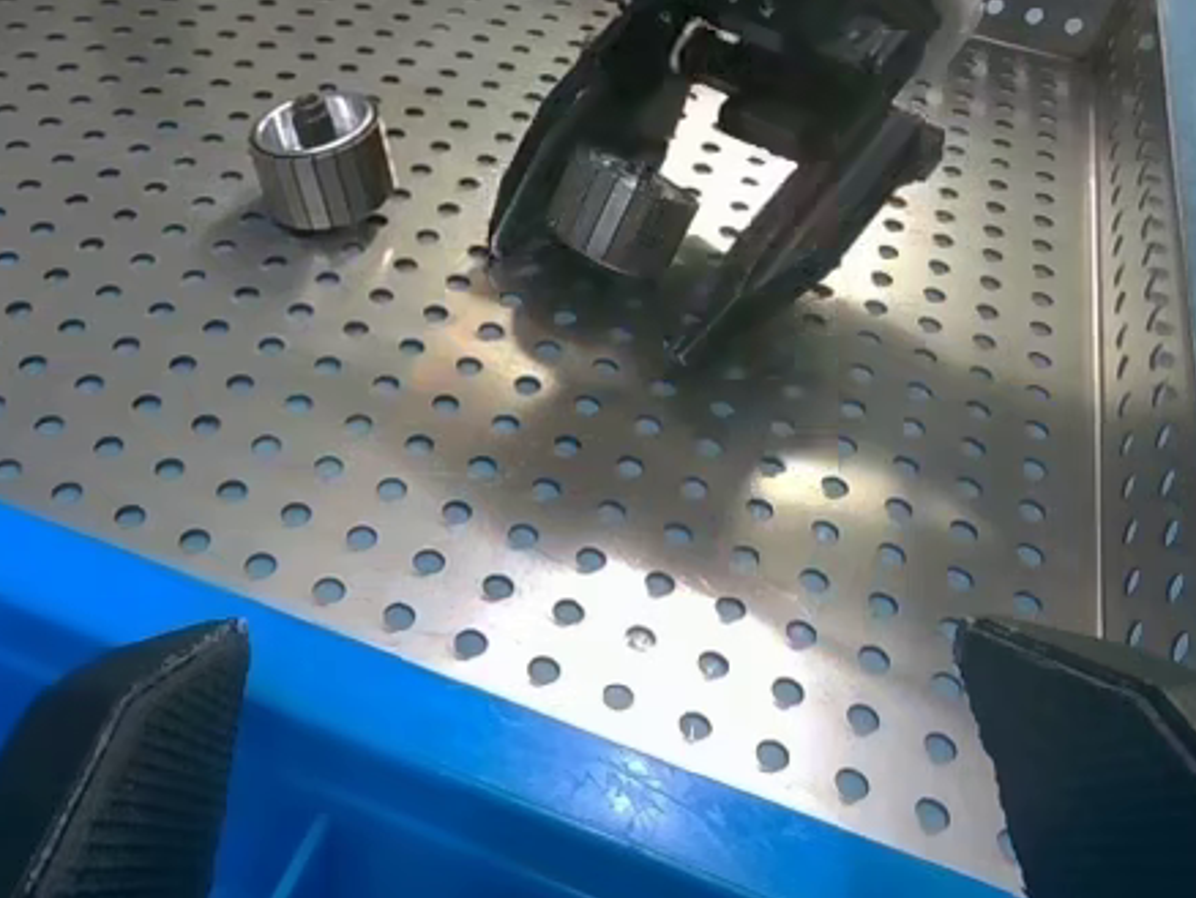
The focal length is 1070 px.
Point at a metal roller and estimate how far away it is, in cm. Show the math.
Position in the image: (320, 156)
Endpoints: (305, 97), (340, 226)
Span in the image = sqrt((340 - 305)^2 + (226 - 97)^2) = 134 px
Actual span: about 3.6 cm
Distance = focal length * actual span / span in the image = 1070 * 3.6 / 134 = 28.7 cm
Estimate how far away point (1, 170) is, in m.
0.297
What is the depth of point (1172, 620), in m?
0.202
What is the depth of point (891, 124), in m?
0.239
